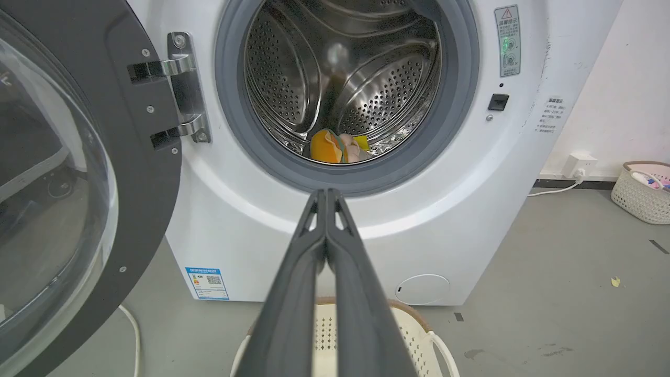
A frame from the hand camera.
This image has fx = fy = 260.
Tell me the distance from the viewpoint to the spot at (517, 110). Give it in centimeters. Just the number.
34.1
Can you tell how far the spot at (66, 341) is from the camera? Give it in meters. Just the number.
0.252
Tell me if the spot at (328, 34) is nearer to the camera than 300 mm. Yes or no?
no
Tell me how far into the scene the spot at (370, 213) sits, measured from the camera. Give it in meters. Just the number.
0.447
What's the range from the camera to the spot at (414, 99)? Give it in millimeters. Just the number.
721
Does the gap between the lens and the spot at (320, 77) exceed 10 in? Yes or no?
yes
